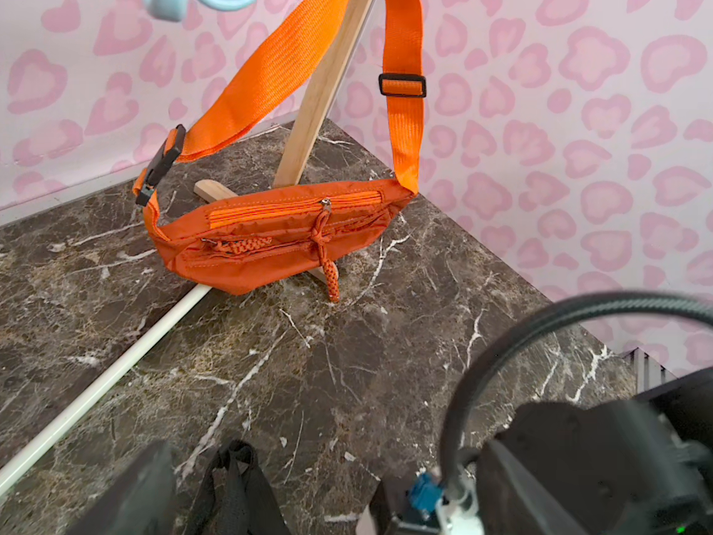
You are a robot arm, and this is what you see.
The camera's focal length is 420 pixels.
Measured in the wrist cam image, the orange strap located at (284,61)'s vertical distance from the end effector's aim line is 4.8 centimetres up.
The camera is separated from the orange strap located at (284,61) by 30.8 centimetres.
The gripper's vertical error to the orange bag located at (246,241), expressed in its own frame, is 13.8 centimetres down.
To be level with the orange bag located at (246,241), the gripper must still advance 34.3 centimetres.
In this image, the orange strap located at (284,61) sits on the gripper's left.
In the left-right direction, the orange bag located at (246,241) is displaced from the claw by 8.4 centimetres to the left.
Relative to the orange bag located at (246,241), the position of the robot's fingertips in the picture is lower.
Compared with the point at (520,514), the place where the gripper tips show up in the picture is higher.
